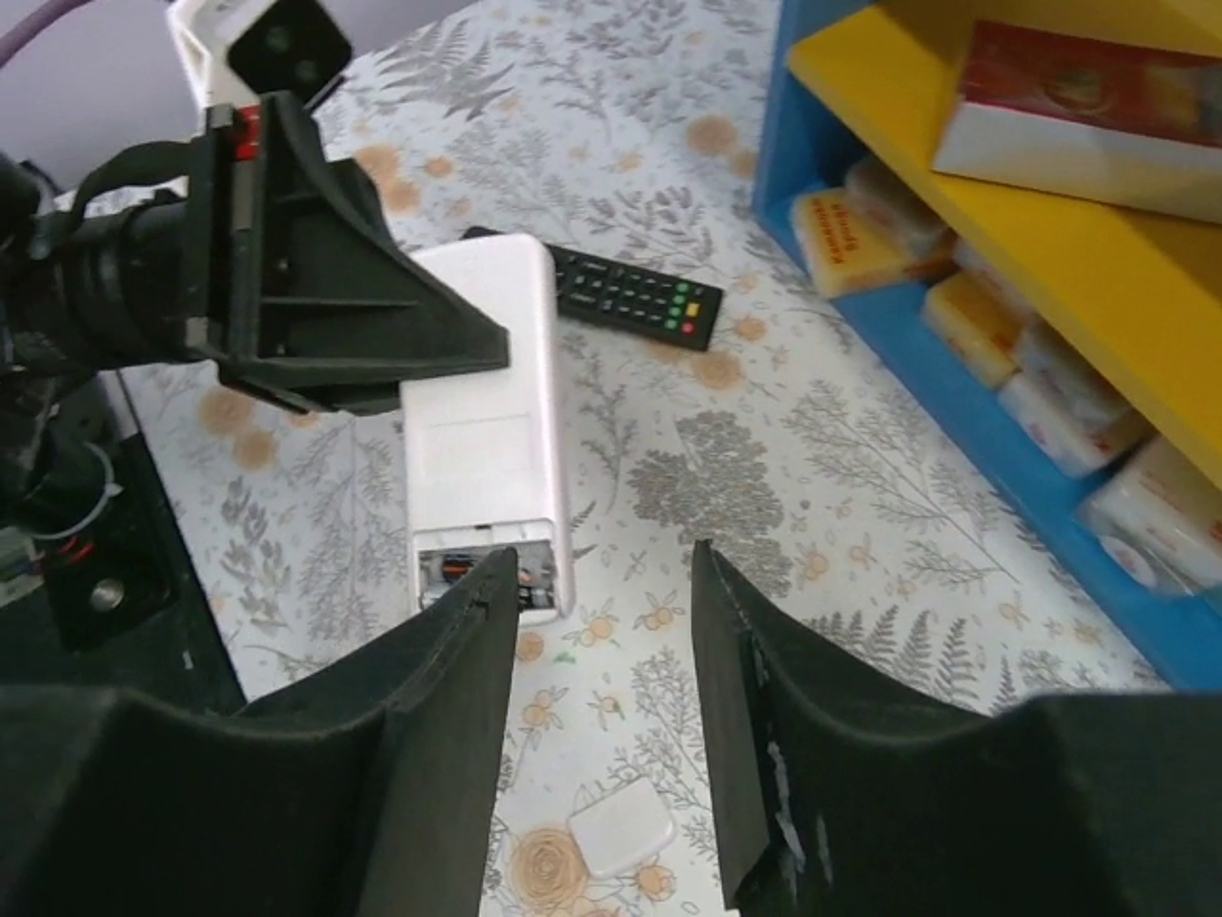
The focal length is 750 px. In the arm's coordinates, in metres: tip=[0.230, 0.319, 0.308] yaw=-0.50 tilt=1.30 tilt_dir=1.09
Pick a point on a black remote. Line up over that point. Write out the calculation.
Black remote: pixel (600, 291)
Going straight down, the gripper lands at: (644, 718)
Gap right in the image ≈ -0.026 m
Gap up in the image ≈ 0.266 m
Image right, in the arm's axes = (cos(yaw), sin(yaw)) = (cos(-0.50), sin(-0.50)) = (0.878, -0.479)
Image up, in the arm's axes = (-sin(yaw), cos(yaw)) = (0.479, 0.878)
Move = gap right · image right + gap up · image up = -0.026 · (0.878, -0.479) + 0.266 · (0.479, 0.878) = (0.105, 0.246) m
Goal = tip + move = (0.230, 0.319) + (0.105, 0.246) = (0.335, 0.565) m
Distance to move = √(0.105² + 0.246²) = 0.267 m
Lined up already (within 0.02 m)? 0.267 ≥ 0.02, so no
